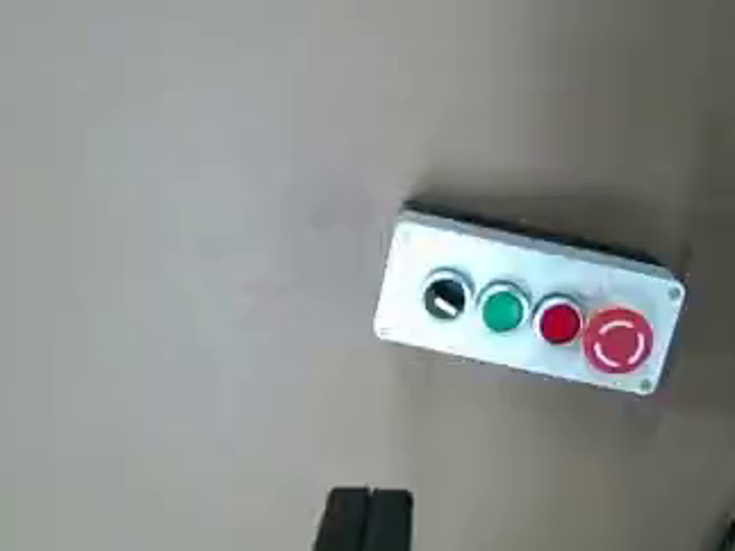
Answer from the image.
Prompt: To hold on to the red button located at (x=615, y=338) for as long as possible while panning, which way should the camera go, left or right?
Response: right

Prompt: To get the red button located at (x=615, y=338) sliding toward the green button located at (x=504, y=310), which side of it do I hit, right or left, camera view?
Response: right

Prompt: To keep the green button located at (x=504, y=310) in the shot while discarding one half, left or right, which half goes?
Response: left

